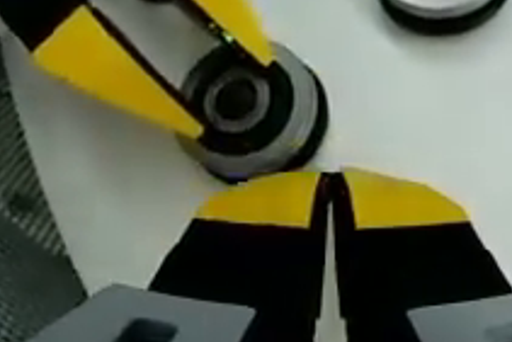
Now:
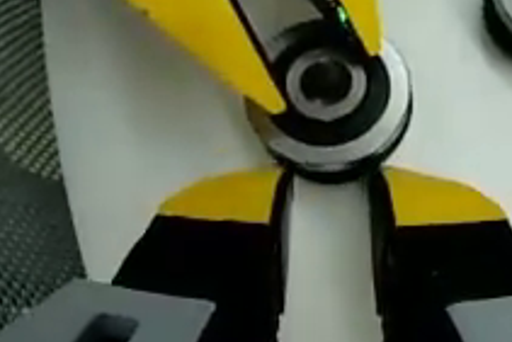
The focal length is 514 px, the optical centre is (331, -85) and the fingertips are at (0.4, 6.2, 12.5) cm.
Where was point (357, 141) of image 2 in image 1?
[275, 142]
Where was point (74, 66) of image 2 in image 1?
[52, 148]
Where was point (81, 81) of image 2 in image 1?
[60, 159]
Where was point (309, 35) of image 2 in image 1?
[216, 62]
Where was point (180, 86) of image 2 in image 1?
[137, 139]
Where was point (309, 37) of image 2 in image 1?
[216, 64]
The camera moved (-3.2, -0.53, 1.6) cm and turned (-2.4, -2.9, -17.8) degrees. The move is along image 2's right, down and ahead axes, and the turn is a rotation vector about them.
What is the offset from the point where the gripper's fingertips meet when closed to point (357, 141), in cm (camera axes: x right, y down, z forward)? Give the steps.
In image 1: (275, 142)
Lens distortion: too large to triangulate
Depth by eye ≈ 11.3 cm
Right of the camera ≈ 0.6 cm
Down from the camera ≈ 5.3 cm
From the fingertips = (right, down, depth) - fingertips = (0.6, 5.3, 11.3) - (0.4, 6.2, 12.5) = (0.2, -0.9, -1.2) cm
Between the fingers? yes
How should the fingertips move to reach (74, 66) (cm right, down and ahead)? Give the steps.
In image 1: (52, 148)
Lens distortion: too large to triangulate
Depth by eye ≈ 14.9 cm
Right of the camera ≈ -8.5 cm
Down from the camera ≈ 5.0 cm
From the fingertips = (right, down, depth) - fingertips = (-8.5, 5.0, 14.9) - (0.4, 6.2, 12.5) = (-8.9, -1.2, 2.4) cm
Between the fingers? no
